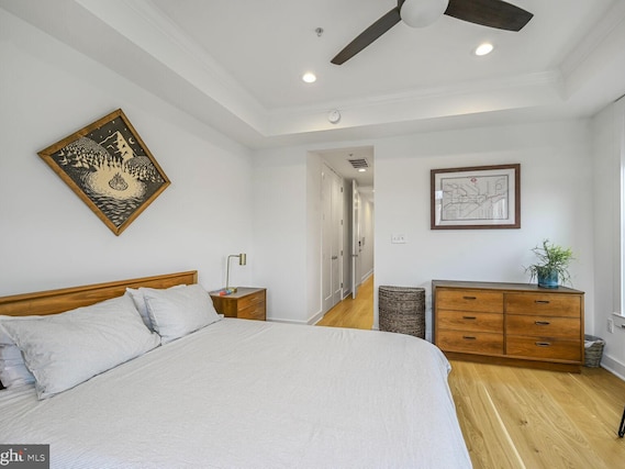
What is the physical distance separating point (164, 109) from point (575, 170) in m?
4.10

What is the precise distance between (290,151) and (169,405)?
3.17 metres

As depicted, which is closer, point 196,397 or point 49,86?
point 196,397

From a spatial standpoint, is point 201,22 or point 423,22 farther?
point 201,22

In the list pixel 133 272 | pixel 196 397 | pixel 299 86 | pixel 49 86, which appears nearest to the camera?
pixel 196 397

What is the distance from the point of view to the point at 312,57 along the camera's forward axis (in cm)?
230

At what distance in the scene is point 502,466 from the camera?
1.41m

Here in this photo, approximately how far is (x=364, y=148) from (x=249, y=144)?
1.50 metres

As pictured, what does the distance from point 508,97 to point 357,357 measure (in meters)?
2.75

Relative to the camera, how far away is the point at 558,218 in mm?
2765

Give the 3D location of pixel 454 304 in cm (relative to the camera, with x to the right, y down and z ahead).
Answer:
(140, 69, 264)

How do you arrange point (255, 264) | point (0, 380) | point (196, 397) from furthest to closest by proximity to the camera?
point (255, 264)
point (0, 380)
point (196, 397)

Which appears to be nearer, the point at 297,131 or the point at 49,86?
the point at 49,86

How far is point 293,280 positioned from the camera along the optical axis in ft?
12.1

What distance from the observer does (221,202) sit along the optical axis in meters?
3.27

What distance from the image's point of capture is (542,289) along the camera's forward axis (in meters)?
2.45

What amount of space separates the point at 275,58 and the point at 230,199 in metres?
1.67

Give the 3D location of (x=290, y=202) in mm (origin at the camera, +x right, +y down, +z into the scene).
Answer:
(-280, -428, 3694)

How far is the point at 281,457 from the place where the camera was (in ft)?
2.76

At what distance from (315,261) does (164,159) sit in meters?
2.24

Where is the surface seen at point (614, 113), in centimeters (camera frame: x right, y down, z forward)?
(273, -109, 235)

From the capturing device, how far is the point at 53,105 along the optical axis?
1785 mm

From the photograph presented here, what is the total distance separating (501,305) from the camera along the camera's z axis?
2.51m
